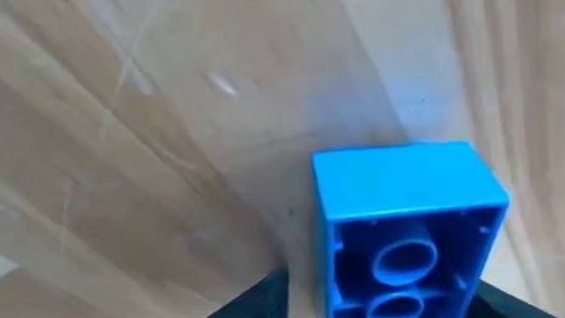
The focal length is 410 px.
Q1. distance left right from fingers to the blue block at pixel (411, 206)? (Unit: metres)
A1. Right 0.002 m.

